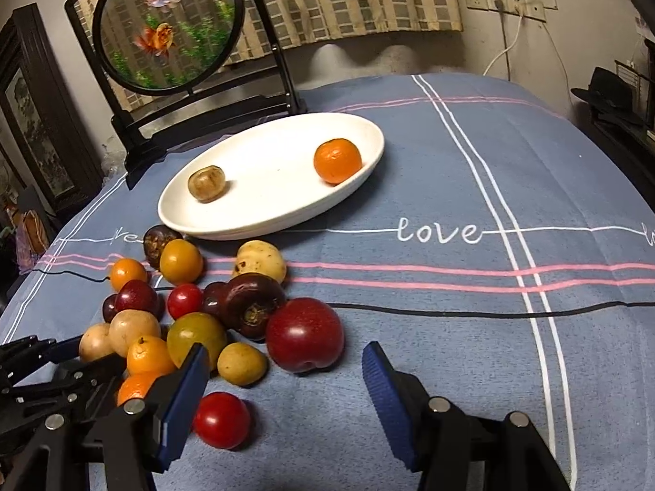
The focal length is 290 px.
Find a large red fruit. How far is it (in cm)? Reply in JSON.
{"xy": [304, 335], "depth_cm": 14.0}
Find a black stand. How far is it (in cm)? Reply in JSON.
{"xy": [170, 34], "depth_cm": 34.0}
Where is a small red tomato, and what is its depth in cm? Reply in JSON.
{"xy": [222, 420], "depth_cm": 12.9}
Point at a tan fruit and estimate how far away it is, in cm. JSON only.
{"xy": [95, 341], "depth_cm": 19.3}
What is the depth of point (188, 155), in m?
0.48
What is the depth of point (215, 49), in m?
0.37
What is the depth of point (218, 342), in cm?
16.7
